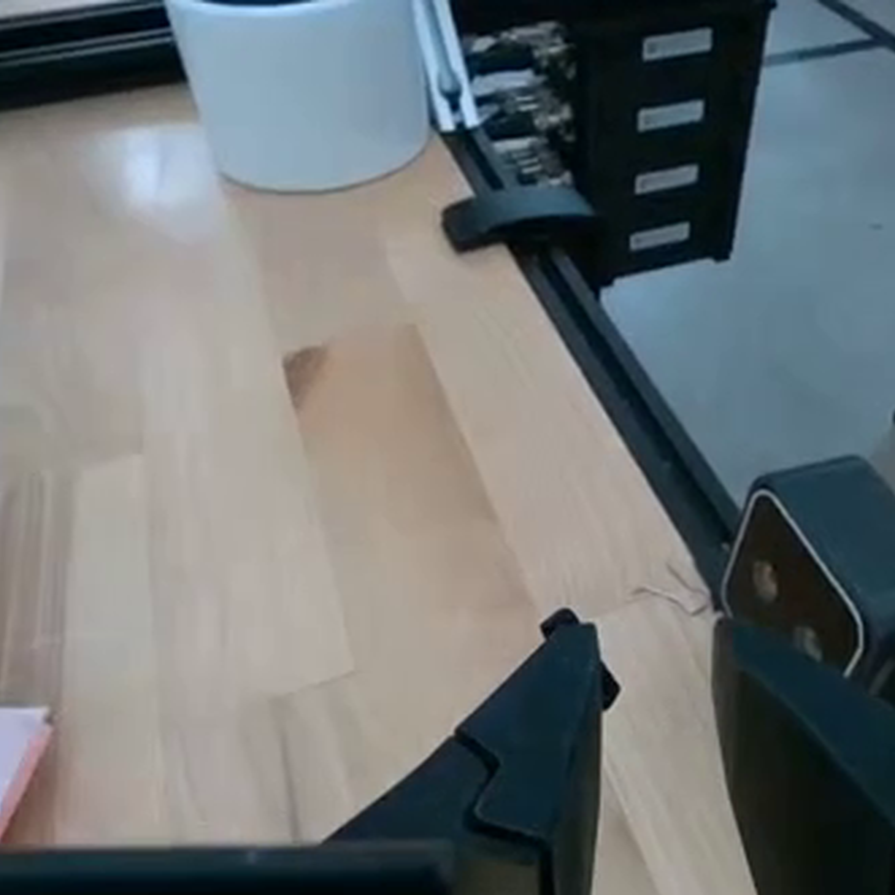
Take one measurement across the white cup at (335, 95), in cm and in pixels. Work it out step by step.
Real size ≈ 9.6 cm
Edges: (193, 95), (428, 95)
Size in the image = 428 − 193 = 235 px
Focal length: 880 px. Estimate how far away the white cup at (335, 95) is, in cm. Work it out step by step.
Depth = focal length × real size / size in the image = 880 × 9.6 / 235 = 35.9 cm
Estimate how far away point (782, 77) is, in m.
2.218
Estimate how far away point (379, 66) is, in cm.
35.3
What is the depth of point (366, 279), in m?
0.327
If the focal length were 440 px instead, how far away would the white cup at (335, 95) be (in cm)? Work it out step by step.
Depth = focal length × real size / size in the image = 440 × 9.6 / 235 = 18.0 cm
